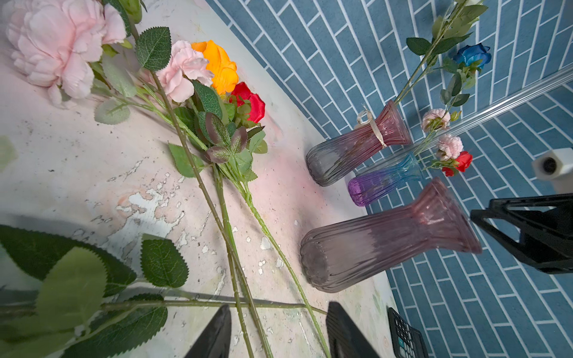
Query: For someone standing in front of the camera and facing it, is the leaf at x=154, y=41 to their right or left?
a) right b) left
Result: a
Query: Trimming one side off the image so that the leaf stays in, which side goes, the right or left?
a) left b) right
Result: b
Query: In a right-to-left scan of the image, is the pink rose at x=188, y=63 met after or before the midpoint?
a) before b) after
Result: b
